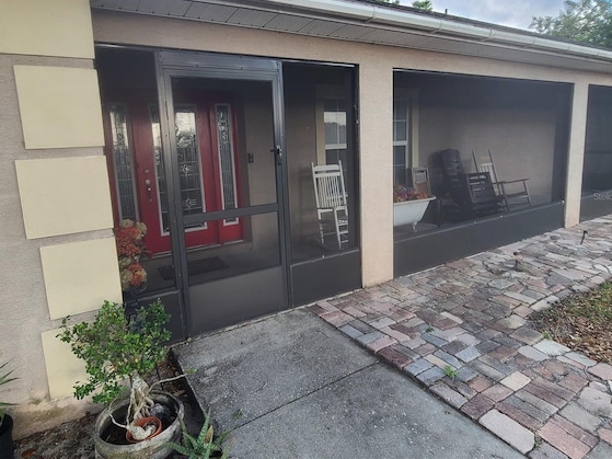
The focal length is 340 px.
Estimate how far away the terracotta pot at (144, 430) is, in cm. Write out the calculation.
Opposite edges: (126, 435), (161, 423)
Physical size ≈ 18.8 cm
Size in pixels = √((161 - 126)² + (435 - 423)²) = 37 px
Distance = focal length × physical size / size in pixels = 340 × 18.8 / 37 = 172.8 cm
